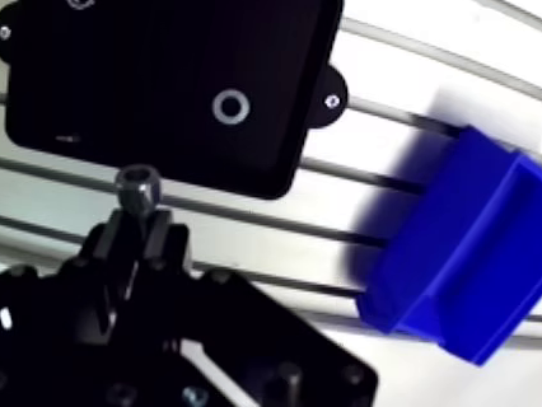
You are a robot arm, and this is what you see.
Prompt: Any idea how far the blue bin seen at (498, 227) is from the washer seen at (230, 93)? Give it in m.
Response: 0.243 m

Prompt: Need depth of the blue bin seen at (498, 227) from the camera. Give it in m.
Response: 0.356 m

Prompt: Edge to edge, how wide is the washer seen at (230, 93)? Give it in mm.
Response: 24 mm

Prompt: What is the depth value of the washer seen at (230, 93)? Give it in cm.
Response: 31.0 cm

